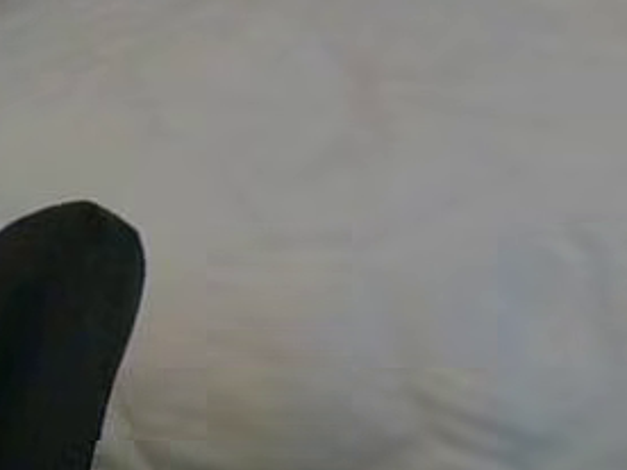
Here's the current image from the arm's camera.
Measured from the camera, point (519, 264) is 38.7 cm away.
Of point (562, 355) and point (89, 328), the one farther from the camera is point (562, 355).
From point (498, 200) to point (305, 305) it is 9.9 cm.
